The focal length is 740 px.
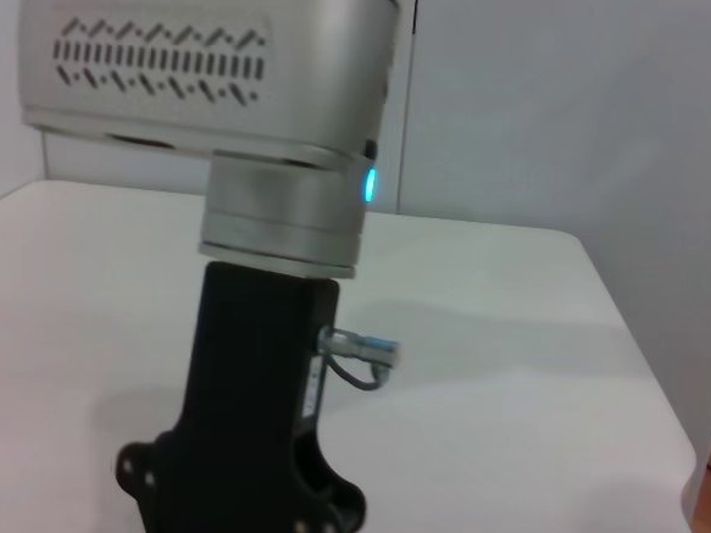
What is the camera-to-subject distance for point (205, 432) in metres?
0.254

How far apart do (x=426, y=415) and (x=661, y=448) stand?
0.456ft

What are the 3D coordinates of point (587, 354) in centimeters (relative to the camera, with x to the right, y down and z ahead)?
(16.9, 6.4, 55.1)

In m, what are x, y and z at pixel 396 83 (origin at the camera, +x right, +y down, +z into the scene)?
(0.043, -0.189, 0.768)

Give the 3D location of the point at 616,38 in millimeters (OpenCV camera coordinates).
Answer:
(254, -223, 736)

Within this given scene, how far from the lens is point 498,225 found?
817 mm

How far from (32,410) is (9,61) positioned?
450mm

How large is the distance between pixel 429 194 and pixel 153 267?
0.321m

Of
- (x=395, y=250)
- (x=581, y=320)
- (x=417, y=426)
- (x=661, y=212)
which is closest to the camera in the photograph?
(x=417, y=426)

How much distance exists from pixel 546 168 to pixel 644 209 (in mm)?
112

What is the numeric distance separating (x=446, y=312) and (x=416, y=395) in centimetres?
13.1

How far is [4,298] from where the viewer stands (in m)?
0.557

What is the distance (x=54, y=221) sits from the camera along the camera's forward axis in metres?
0.712

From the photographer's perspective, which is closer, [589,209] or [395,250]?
[395,250]

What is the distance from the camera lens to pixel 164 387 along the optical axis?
463 mm

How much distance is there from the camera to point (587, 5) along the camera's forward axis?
2.385ft

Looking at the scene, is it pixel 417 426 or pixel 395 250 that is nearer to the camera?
pixel 417 426

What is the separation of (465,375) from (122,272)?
0.977ft

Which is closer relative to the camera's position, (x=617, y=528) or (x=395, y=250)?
(x=617, y=528)

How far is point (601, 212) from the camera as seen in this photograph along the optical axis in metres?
0.804

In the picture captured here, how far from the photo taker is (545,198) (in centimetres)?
80.2

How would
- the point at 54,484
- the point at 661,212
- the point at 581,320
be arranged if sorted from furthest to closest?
the point at 661,212 → the point at 581,320 → the point at 54,484

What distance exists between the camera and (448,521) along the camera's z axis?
0.375 metres
